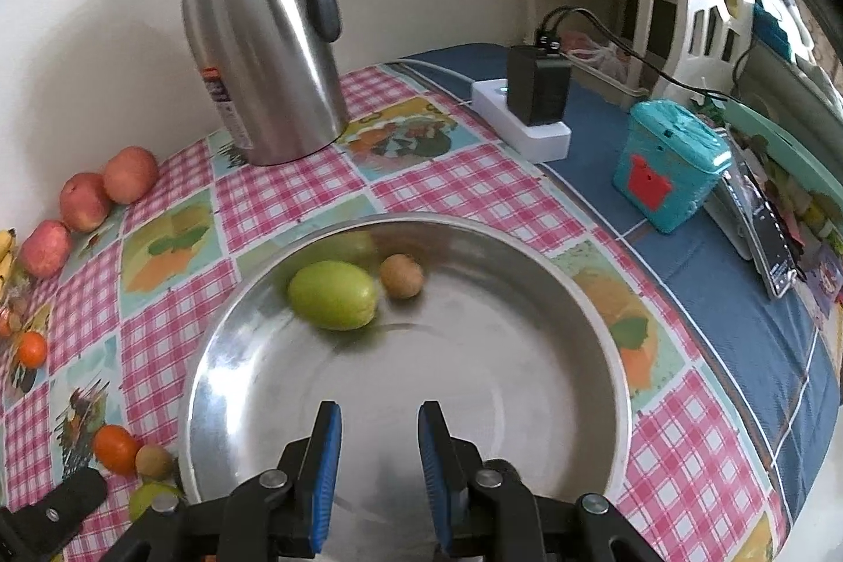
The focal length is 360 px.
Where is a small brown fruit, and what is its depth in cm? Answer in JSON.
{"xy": [402, 274], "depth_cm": 20.4}
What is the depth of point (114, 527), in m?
0.170
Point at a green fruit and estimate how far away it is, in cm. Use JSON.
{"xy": [334, 295], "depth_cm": 19.1}
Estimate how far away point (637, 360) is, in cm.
17.4
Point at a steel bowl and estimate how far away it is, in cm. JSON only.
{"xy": [499, 337], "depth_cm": 19.5}
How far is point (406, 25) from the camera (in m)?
0.364
